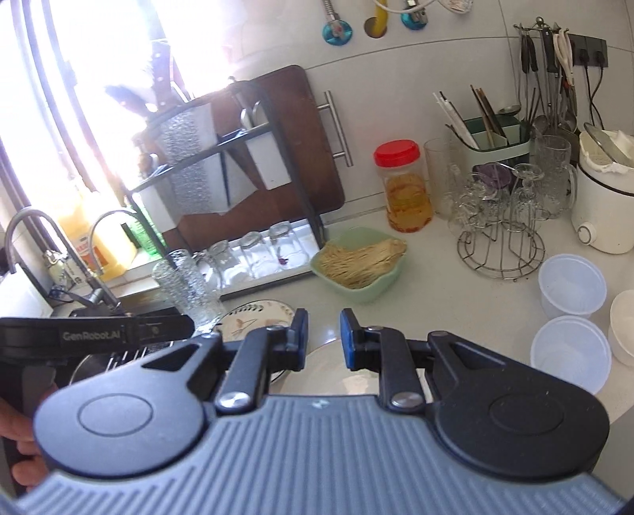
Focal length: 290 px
<question>What is the distance between the camera and the surface at (158,412)? Answer in a sentence.</question>
<answer>That's 4.6 cm.</answer>
<question>What's the distance from my viewpoint to the surface at (390,129)? Tell me briefly.</question>
<answer>56.0 cm, roughly.</answer>
<question>Depth to the surface at (382,202), please. Tell me briefly.</question>
<answer>Around 66.8 cm.</answer>
<question>how far away is the surface at (491,239) from the camera in this shot
Tell me briefly.</question>
<answer>Maybe 48.0 cm.</answer>
<question>How much larger is the depth of the surface at (71,211) than that of the surface at (159,325)? Answer in a sentence.</question>
<answer>The surface at (71,211) is farther by 45.5 cm.</answer>
<question>What's the as-the-crow-flies distance from the surface at (158,412) to the surface at (71,211)? Answer in a sentence.</question>
<answer>It comes to 92.1 cm.</answer>
<question>Can you tell if the surface at (403,46) is more than 30 cm away from the camera? Return a boolean.</question>
<answer>True</answer>
